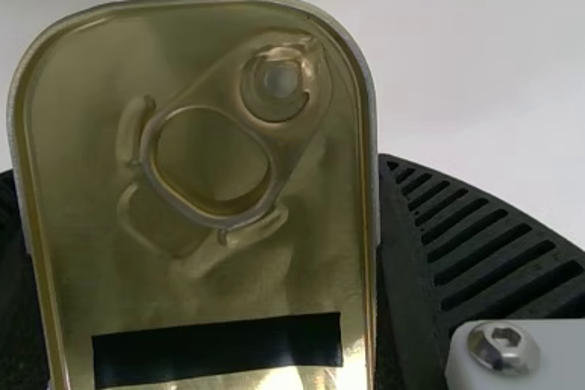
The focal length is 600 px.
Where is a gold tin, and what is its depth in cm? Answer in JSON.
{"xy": [193, 143], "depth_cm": 9.0}
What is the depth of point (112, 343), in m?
0.09
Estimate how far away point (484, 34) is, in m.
0.24
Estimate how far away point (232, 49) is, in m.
0.09
